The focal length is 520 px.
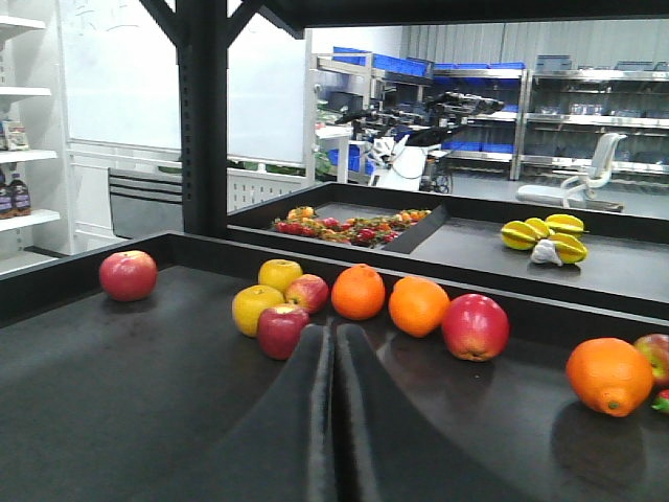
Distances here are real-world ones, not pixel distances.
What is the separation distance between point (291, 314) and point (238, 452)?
2.209ft

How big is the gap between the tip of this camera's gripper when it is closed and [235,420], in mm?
527

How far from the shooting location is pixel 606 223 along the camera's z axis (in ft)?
4.895

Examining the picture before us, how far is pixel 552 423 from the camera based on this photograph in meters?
0.621

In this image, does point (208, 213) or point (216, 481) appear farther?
point (208, 213)

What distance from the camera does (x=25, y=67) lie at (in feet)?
8.976

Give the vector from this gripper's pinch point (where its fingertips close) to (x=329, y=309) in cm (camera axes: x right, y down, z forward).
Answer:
(-0.4, 10.1, 80.8)

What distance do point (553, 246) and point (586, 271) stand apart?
0.089 metres

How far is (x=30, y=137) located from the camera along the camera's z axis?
2789 millimetres

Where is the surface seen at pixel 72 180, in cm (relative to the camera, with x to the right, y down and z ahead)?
(-118.3, -25.6, 238.7)

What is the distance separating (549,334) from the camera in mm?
817

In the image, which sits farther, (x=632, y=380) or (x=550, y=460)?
(x=632, y=380)

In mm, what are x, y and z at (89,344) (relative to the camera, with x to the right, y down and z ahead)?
(-353, 158, 762)

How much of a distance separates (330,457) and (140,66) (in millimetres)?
2169

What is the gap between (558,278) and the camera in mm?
1127

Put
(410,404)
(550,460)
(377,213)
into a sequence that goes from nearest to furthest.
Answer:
(410,404)
(550,460)
(377,213)

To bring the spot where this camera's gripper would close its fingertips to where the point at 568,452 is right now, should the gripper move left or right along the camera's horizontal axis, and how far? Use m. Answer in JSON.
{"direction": "right", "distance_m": 0.257}

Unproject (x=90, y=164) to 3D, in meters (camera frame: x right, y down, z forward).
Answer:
(-1.065, -0.317, 2.306)

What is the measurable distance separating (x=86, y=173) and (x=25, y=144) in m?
0.518

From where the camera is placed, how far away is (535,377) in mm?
728

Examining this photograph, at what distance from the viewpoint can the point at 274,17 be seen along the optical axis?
1289 mm

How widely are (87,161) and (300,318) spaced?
6.367 ft

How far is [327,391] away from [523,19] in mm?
1187

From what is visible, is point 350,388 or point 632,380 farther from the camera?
point 632,380

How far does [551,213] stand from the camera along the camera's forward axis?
5.005 feet

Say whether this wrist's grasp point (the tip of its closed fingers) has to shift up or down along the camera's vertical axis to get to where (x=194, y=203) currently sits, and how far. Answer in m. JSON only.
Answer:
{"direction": "up", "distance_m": 0.101}

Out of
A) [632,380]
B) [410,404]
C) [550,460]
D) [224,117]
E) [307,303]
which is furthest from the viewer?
[224,117]
